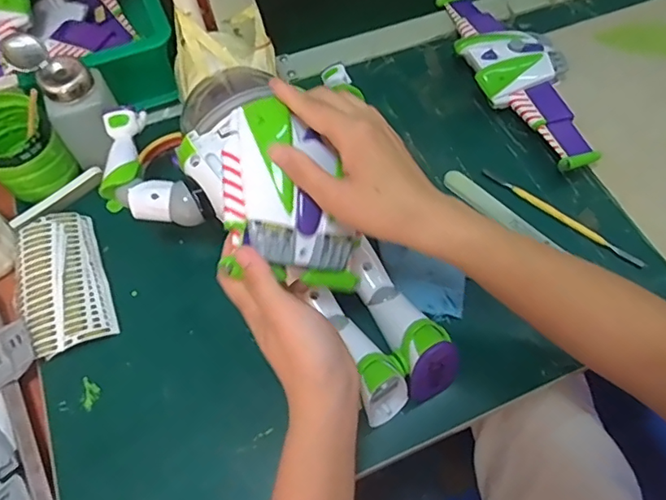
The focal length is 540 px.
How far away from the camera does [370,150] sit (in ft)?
1.053

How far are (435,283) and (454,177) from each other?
115mm

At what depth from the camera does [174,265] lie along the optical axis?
489 millimetres

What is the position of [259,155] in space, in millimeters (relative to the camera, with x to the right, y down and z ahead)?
(-47, -60, 350)

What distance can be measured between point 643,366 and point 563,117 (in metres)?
0.282

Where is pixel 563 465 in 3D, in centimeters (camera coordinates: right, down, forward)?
(22.5, 20.9, 50.8)

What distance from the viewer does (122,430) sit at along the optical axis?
421mm

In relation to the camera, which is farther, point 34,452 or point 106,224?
point 106,224

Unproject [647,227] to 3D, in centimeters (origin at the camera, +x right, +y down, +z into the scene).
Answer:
(29.4, -2.1, 48.2)

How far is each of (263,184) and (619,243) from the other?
33.4 centimetres

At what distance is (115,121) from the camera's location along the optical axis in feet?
1.477

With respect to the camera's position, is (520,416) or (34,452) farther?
(520,416)

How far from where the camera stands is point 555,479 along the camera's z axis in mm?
507

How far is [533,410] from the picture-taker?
20.35 inches

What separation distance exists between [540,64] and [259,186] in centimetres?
37.3

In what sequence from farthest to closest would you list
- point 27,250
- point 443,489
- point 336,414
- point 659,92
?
point 443,489
point 659,92
point 27,250
point 336,414

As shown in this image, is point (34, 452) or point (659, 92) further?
point (659, 92)

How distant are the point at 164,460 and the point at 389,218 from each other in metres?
0.251

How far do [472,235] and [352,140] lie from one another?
0.311ft

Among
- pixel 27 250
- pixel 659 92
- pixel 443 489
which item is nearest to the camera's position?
pixel 27 250

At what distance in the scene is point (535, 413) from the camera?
1.695ft

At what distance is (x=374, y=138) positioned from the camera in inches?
12.70

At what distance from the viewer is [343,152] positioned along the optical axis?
0.328 metres
